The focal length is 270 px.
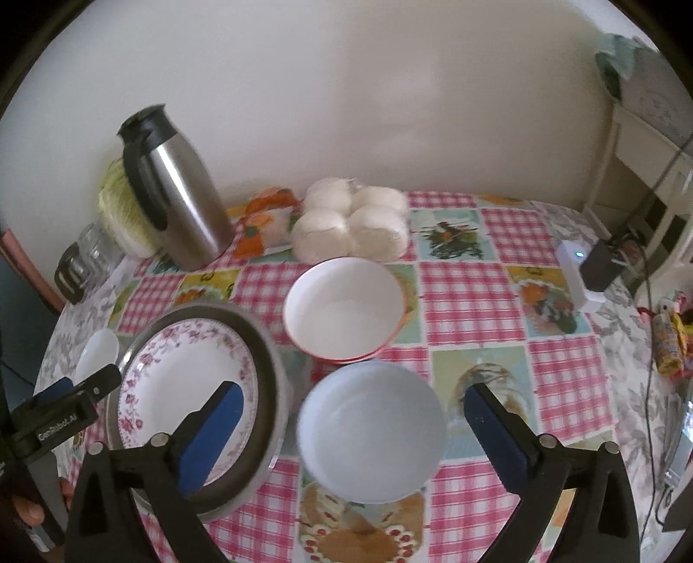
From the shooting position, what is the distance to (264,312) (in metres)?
0.319

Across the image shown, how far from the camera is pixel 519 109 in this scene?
0.304m

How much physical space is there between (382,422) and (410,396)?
3.3 centimetres

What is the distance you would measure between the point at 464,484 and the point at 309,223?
32.3 cm

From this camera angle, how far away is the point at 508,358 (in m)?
0.251

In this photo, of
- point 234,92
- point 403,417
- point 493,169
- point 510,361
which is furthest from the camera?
point 493,169

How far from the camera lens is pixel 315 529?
177 mm

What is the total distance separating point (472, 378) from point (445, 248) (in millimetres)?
189

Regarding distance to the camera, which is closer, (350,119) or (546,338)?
(546,338)

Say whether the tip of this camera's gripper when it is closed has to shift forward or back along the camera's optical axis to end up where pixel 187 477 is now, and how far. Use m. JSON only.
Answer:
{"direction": "back", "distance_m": 0.072}

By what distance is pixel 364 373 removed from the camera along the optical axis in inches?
8.46

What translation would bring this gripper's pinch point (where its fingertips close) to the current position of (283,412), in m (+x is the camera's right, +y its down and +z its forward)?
(-0.054, 0.047, 0.062)

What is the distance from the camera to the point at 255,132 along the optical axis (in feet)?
1.268

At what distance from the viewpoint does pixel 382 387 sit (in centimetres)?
21.7

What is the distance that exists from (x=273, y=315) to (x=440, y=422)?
225 millimetres

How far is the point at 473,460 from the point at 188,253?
0.466 metres

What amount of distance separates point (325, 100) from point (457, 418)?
0.486 m

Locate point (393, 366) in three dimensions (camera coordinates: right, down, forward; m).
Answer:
(0.035, 0.049, 0.210)

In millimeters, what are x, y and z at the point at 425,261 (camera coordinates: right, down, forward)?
(99, -58, 342)

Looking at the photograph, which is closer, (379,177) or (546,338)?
(546,338)

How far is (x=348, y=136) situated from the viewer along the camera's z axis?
399mm

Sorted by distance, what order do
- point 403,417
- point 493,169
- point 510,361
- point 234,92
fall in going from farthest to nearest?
point 493,169, point 234,92, point 510,361, point 403,417

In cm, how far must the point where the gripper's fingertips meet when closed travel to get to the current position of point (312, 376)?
14.9

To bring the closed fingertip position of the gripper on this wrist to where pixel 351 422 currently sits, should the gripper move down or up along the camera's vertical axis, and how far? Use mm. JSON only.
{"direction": "down", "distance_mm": 64}

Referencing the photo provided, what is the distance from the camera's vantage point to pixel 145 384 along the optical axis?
0.749 feet

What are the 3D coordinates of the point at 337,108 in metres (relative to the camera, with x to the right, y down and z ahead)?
(-0.023, -0.329, 0.357)
